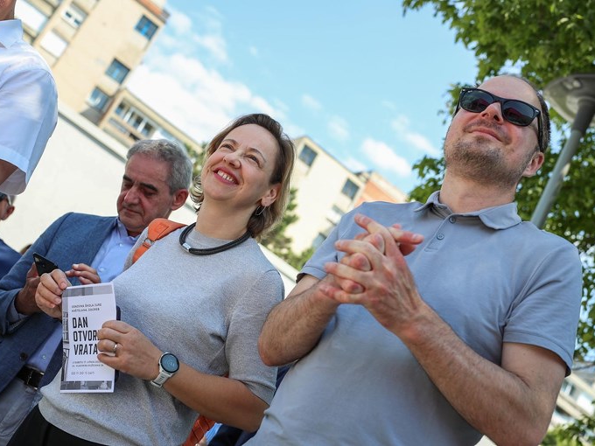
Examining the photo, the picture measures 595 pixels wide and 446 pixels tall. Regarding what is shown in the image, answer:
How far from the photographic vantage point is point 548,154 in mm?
9563

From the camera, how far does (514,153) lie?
2300 mm

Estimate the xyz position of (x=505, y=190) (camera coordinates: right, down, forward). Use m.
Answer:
(0.66, -0.10, 2.27)

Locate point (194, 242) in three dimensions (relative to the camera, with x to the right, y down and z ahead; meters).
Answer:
(-0.38, 0.07, 2.64)

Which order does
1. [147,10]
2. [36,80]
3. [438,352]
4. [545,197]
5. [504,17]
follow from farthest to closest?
[147,10], [504,17], [545,197], [36,80], [438,352]

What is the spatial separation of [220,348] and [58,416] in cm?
58

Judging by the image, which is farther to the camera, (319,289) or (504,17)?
(504,17)

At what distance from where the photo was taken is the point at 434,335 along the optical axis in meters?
1.71

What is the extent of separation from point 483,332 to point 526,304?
5.3 inches

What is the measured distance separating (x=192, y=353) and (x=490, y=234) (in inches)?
41.5

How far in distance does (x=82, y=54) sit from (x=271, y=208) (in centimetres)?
4658

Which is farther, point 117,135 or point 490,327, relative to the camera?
point 117,135

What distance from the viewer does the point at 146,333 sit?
7.87 ft

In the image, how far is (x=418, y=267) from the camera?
2.02 metres

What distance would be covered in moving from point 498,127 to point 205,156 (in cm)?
124

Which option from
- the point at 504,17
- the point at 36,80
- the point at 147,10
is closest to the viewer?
the point at 36,80

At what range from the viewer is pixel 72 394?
7.66 feet

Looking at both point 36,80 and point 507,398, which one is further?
point 36,80

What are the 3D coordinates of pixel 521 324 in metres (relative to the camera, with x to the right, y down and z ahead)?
(0.58, 0.26, 1.84)

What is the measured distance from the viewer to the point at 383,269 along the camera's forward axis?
1688 mm

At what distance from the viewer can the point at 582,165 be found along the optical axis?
905 centimetres

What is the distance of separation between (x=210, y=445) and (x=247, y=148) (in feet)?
3.83

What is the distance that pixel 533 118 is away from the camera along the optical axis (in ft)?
7.72
